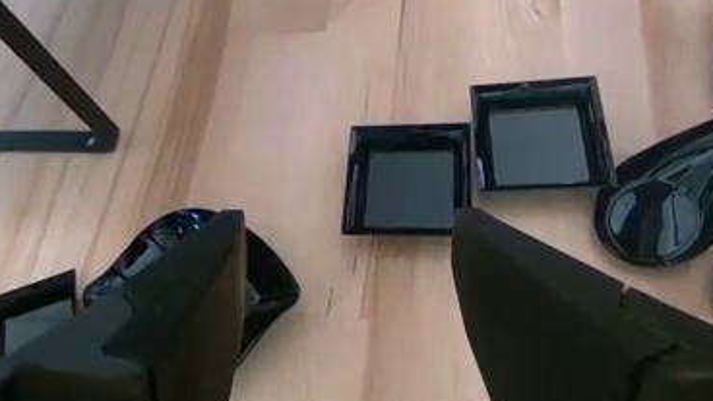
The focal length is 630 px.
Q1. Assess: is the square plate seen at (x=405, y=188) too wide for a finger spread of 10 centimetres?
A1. no

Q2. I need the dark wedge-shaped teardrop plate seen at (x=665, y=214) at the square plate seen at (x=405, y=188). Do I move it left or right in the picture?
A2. left

